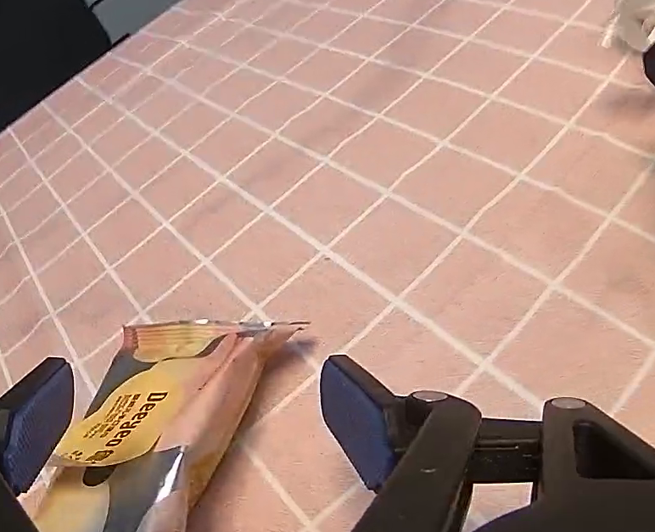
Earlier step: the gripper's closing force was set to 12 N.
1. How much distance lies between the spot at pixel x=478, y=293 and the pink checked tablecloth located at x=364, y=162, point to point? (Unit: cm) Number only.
9.6
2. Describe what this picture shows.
A gripper with two dark fingers is positioned around a sealed packet lying on a pink surface with white grid lines.
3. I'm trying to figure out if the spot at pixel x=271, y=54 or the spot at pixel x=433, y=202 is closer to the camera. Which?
spot at pixel x=433, y=202
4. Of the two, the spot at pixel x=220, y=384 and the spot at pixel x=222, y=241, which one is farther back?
spot at pixel x=222, y=241
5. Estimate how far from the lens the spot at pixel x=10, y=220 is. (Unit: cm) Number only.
37.3
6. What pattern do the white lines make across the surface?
a grid of checks
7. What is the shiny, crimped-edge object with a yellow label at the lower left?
a sealed snack packet
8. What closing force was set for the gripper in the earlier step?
12 N
